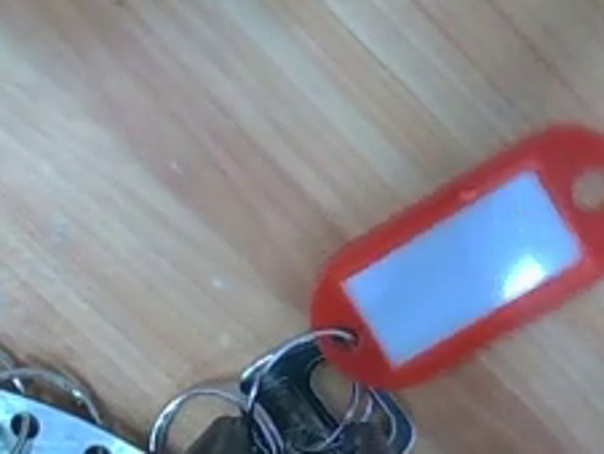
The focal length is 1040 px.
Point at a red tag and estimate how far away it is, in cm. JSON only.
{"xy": [477, 255], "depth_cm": 14.2}
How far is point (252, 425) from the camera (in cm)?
15.2
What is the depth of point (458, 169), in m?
0.14
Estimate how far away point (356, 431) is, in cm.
14.6
